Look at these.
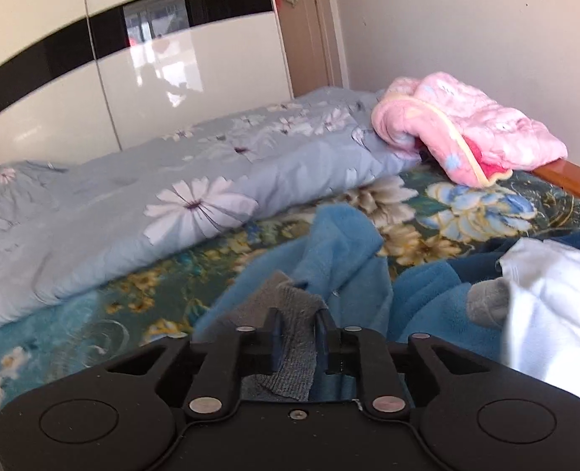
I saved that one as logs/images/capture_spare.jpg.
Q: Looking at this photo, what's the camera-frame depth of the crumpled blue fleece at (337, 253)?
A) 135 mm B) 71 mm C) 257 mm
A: C
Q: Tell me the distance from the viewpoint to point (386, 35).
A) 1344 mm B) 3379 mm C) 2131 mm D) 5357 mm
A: C
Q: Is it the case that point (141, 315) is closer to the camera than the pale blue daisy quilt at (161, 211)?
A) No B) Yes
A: B
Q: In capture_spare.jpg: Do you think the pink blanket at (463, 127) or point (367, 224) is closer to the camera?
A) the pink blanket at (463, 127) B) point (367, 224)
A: B
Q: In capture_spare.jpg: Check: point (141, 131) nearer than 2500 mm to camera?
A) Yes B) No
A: A
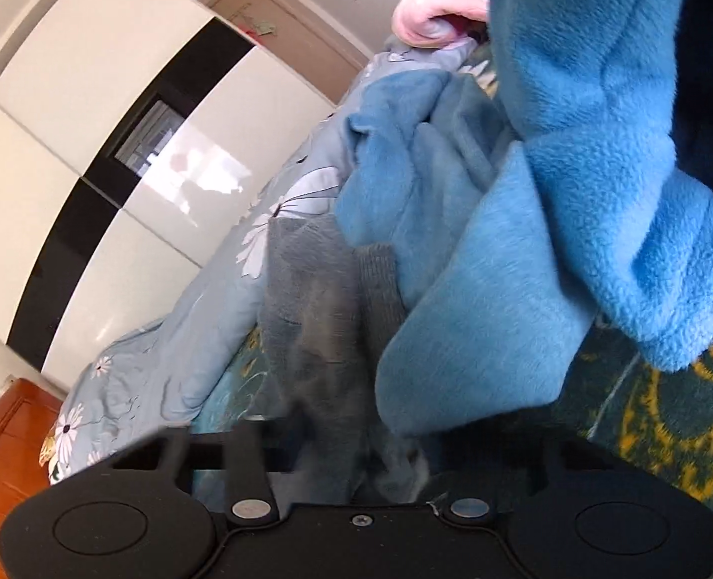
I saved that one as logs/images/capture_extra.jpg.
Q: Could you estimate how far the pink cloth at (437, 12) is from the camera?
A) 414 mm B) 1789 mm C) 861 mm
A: A
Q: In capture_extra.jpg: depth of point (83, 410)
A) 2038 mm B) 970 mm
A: B
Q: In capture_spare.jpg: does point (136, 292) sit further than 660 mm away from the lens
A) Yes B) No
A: B
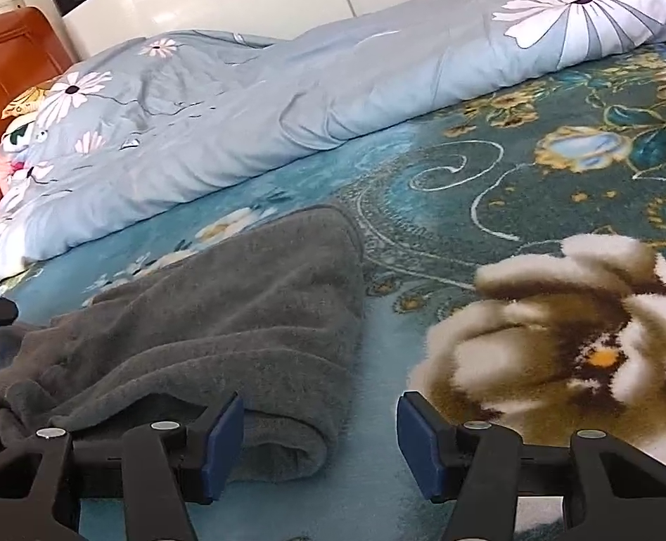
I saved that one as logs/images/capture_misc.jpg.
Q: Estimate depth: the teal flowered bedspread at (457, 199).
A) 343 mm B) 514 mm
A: A
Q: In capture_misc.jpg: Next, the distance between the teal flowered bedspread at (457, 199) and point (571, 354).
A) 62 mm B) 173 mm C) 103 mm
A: B
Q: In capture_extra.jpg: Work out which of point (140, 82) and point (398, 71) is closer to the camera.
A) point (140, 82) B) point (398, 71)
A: B
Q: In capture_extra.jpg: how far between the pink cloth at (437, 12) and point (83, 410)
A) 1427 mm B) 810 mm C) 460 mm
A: A
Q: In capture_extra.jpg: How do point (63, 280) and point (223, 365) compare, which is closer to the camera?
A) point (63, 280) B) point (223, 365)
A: B
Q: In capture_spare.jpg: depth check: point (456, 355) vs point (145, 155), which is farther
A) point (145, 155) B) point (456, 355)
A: A
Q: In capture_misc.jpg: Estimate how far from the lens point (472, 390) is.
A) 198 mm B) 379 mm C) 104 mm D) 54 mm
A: A
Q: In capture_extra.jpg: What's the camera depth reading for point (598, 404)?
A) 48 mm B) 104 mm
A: B
